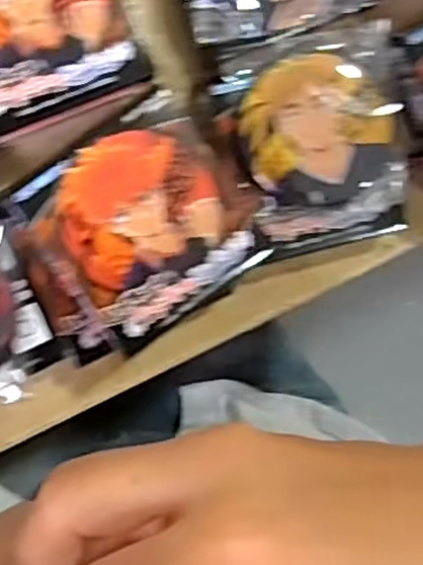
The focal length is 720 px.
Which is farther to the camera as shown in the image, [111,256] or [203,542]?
[111,256]

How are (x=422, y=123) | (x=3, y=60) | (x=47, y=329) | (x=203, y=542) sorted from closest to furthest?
1. (x=203, y=542)
2. (x=3, y=60)
3. (x=47, y=329)
4. (x=422, y=123)

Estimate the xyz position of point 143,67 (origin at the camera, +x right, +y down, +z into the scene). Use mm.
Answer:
(-23, -72, 236)

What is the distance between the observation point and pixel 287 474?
16.3cm

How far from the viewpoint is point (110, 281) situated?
235 mm

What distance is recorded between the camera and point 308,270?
29.8 cm

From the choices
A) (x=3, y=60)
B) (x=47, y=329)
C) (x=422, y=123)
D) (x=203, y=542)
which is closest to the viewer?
(x=203, y=542)

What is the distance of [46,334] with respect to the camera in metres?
0.255

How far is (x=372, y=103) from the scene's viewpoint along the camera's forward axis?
0.865ft

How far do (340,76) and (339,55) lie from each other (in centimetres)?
1.0

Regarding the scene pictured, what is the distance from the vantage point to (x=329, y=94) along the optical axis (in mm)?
259

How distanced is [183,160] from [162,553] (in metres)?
0.133

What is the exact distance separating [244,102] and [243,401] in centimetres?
24.6

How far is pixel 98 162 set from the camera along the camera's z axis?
234 millimetres

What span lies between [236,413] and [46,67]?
28.4 centimetres

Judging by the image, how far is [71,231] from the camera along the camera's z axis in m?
0.233

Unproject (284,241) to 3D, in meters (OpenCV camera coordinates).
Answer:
(0.027, -0.016, 0.274)

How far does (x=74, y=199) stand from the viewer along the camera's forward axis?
0.762ft

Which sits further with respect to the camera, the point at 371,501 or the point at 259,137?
the point at 259,137

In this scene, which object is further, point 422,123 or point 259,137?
point 422,123

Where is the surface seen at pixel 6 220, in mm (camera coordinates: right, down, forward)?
(-73, -22, 248)

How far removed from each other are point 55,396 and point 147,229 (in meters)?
0.083

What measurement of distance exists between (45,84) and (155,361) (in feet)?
0.385
